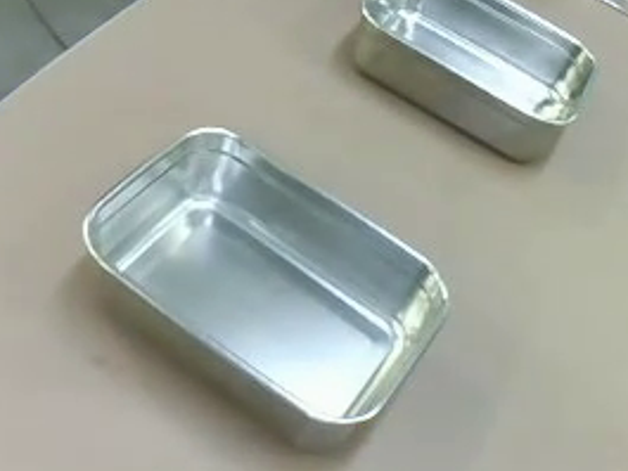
point column 370, row 330 → point column 572, row 346 length (mm) ... 141
camera-to-point column 437, row 155 distance (mm) ... 632
est. distance point column 437, row 155 to point column 200, row 162 (mm) ... 194
est. distance point column 404, row 195 to point column 20, row 228 (mm) ... 260
point column 200, row 162 observed depth (mm) ... 524
more distant of point column 404, row 195 / point column 370, row 330 ... point column 404, row 195
